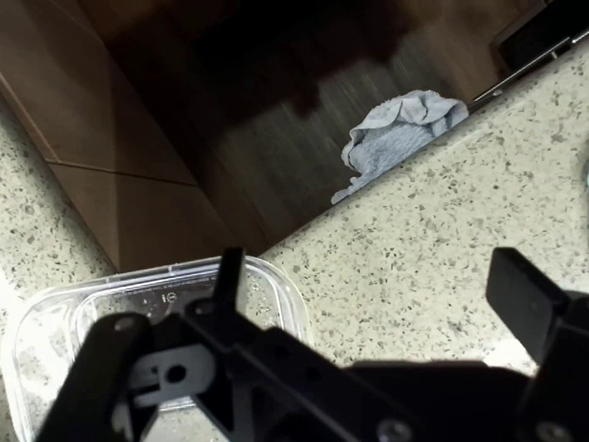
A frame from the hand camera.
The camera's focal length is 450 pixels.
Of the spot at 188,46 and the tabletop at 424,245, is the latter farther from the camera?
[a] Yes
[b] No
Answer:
b
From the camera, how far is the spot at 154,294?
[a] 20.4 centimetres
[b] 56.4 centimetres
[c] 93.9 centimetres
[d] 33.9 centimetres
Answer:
d
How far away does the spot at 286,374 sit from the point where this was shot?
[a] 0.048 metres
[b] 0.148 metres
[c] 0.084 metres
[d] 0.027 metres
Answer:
c
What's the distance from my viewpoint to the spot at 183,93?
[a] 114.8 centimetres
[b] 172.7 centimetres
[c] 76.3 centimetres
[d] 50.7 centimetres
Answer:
a
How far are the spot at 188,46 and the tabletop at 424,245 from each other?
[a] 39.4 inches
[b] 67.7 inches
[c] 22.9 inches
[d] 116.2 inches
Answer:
a
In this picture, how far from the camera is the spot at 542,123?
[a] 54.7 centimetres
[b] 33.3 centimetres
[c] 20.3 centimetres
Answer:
b
